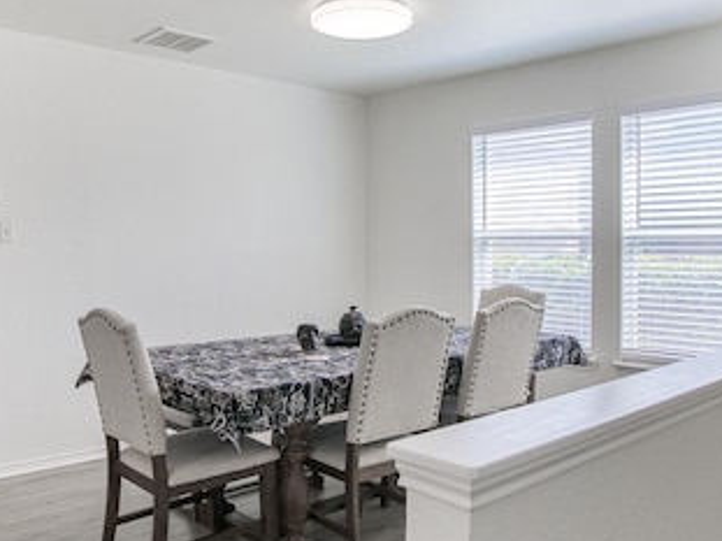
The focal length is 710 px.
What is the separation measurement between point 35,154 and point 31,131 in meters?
0.13

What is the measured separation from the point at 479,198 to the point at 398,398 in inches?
97.6

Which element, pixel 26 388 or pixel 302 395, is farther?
pixel 26 388

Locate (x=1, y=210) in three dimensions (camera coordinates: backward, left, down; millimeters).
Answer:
(-3742, 1941, -329)

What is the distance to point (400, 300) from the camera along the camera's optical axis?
539 cm

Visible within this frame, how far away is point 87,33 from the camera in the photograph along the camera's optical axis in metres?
3.78

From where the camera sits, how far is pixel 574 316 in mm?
4330

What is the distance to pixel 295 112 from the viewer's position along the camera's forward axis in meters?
5.09

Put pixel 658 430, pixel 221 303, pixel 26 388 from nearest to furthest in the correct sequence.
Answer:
pixel 658 430, pixel 26 388, pixel 221 303

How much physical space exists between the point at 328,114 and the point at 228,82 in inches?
35.4

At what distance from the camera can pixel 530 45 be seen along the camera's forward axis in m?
4.07

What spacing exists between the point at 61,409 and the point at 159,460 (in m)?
1.91

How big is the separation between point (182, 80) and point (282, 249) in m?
1.36

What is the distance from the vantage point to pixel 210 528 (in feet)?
10.2

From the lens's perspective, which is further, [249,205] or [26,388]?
[249,205]

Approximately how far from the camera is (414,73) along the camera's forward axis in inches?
187

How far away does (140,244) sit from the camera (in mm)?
4303

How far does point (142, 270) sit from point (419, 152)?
2163 mm

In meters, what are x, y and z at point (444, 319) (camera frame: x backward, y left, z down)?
(-2.66, -0.31, 0.18)

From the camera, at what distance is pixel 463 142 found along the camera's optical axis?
4.91m

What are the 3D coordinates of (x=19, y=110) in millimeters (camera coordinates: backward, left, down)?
(-3787, 1870, -881)

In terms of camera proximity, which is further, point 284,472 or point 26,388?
point 26,388

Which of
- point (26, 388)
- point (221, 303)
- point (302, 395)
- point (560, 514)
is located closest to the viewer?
point (560, 514)
